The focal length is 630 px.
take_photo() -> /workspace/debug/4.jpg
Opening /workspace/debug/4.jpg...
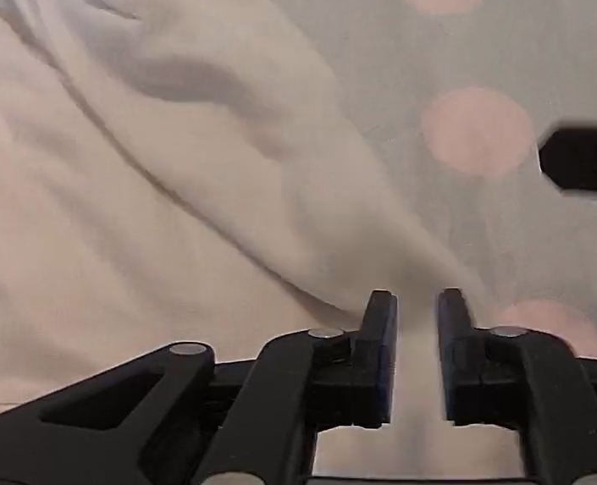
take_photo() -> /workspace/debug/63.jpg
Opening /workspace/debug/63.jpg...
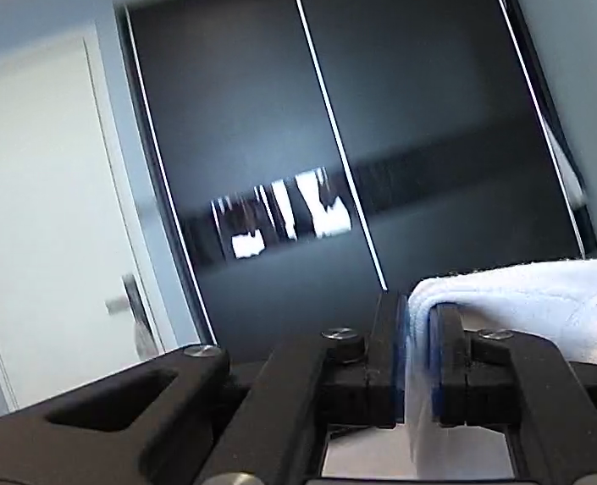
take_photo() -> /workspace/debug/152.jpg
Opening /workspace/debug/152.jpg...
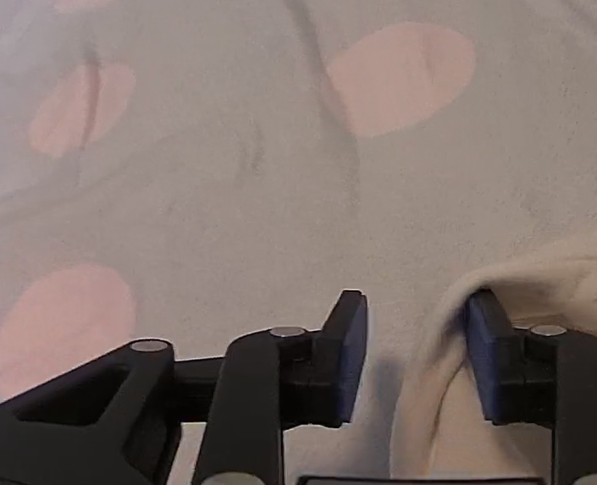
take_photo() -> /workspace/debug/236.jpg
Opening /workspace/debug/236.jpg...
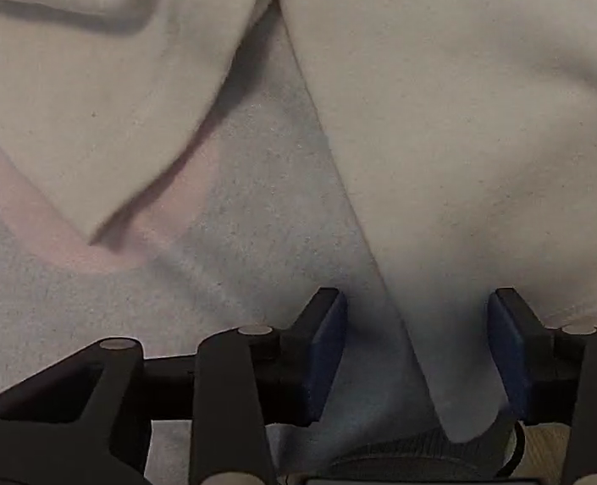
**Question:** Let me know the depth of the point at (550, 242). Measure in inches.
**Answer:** 5.8 in

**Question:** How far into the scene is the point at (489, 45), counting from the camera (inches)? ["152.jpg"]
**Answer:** 10.5 in

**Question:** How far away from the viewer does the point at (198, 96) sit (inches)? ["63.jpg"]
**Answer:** 101.9 in

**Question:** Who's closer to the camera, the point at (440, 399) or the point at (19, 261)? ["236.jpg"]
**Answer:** the point at (440, 399)

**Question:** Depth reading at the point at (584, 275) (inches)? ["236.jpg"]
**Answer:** 5.8 in

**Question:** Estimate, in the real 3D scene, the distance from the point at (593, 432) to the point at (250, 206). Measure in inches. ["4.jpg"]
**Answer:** 10.2 in

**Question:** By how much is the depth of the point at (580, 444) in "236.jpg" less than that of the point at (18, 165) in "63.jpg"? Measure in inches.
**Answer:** 97.4 in

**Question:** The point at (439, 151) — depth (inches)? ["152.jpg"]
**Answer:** 9.5 in

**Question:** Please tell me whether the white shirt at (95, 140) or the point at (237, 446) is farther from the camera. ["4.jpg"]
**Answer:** the white shirt at (95, 140)

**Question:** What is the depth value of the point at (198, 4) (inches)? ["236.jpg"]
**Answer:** 6.0 in

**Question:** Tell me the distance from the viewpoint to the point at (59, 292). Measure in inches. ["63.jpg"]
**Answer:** 100.2 in

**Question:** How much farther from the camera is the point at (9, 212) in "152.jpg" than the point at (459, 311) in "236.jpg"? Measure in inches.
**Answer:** 5.9 in

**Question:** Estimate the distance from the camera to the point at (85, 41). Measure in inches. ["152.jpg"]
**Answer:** 14.9 in

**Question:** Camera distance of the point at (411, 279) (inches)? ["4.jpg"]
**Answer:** 11.8 in

